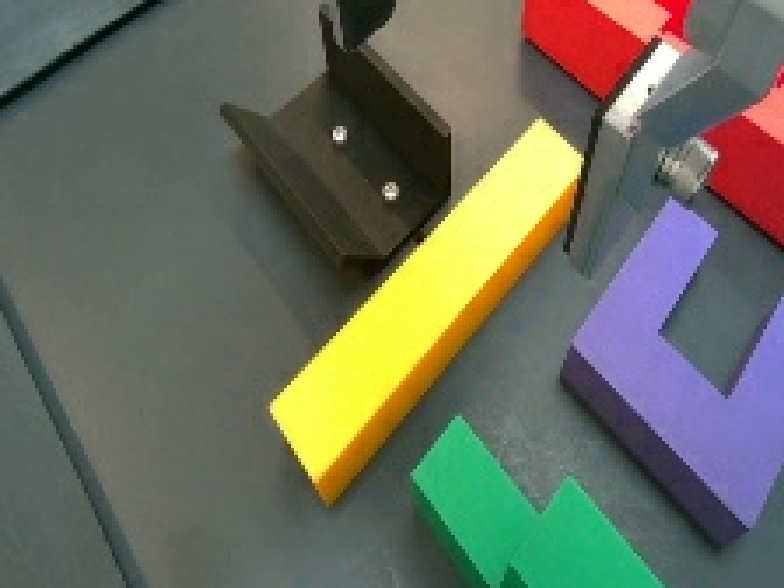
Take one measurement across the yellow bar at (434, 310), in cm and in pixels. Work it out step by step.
Real span ≈ 4.9 cm
Endpoints: (396, 275), (468, 341)
Apparent span = √((468 - 396)² + (341 - 275)²) = 98 px
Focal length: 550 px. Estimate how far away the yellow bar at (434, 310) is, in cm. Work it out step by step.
Distance = focal length × real span / apparent span = 550 × 4.9 / 98 = 27.5 cm
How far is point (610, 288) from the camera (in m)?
0.29
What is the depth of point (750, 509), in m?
0.24
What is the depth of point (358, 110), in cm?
37.7
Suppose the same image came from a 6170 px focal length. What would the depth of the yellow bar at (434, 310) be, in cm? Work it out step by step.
Distance = focal length × real span / apparent span = 6170 × 4.9 / 98 = 308.5 cm
